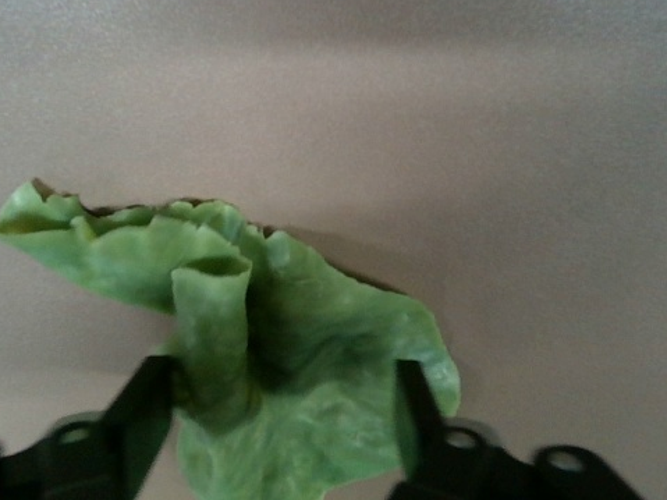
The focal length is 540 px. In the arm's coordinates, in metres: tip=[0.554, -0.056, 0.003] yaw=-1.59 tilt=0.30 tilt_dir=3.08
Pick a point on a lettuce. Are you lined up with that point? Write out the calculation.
Lettuce: pixel (286, 344)
Going straight down, the gripper lands at: (282, 398)
Offset right in the image ≈ 0.002 m
Offset up in the image ≈ 0.024 m
Image right, in the arm's axes = (cos(yaw), sin(yaw)) = (cos(-1.59), sin(-1.59)) = (-0.019, -1.000)
Image up, in the arm's axes = (-sin(yaw), cos(yaw)) = (1.000, -0.019)
Move = offset right · image right + offset up · image up = 0.002 · (-0.019, -1.000) + 0.024 · (1.000, -0.019) = (0.024, -0.002) m
Target = tip + move = (0.554, -0.056) + (0.024, -0.002) = (0.578, -0.058) m
Distance to move = √(0.024² + (-0.002)²) = 0.024 m
Lined up (within 0.02 m)? 0.024 ≥ 0.02, so no
